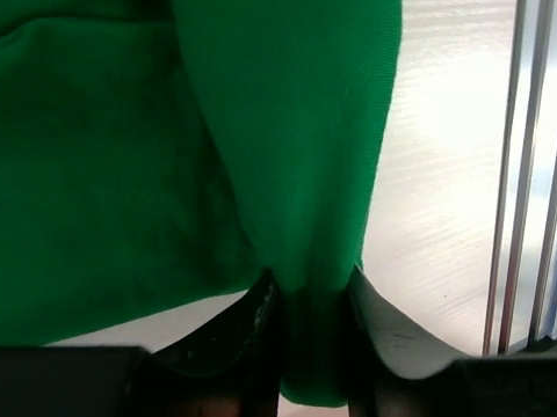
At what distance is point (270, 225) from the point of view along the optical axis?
5.19 inches

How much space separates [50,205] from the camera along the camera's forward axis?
0.147m

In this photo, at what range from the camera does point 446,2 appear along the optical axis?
0.185m

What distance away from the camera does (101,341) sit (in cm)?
17.2

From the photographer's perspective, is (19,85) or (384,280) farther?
(384,280)

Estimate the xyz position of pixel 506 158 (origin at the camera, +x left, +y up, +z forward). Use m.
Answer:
(-0.121, 0.027, 0.231)

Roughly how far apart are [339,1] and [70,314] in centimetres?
13.5

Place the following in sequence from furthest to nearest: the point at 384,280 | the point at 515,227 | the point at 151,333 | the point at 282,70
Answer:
the point at 515,227
the point at 384,280
the point at 151,333
the point at 282,70

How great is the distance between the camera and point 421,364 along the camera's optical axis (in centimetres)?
6.7

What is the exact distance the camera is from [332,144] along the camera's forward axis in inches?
5.13

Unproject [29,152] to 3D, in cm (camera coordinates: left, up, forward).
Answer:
(7.4, 1.7, 14.1)

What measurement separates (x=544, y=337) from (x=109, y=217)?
29.7cm

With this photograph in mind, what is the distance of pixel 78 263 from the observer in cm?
15.6

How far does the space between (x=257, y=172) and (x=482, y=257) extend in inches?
6.79

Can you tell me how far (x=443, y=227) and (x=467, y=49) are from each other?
0.287 ft

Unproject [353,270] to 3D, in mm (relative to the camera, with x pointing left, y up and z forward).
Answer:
(-21, -18, 128)

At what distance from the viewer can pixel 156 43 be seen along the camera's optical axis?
14.5 centimetres

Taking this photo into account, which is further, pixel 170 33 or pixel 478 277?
pixel 478 277

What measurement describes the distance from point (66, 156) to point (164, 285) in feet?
0.189

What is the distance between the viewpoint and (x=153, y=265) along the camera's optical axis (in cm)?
16.9

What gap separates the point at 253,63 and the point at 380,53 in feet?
0.121

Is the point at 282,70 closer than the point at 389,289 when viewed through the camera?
Yes

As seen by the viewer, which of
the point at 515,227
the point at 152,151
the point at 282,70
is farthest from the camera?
the point at 515,227
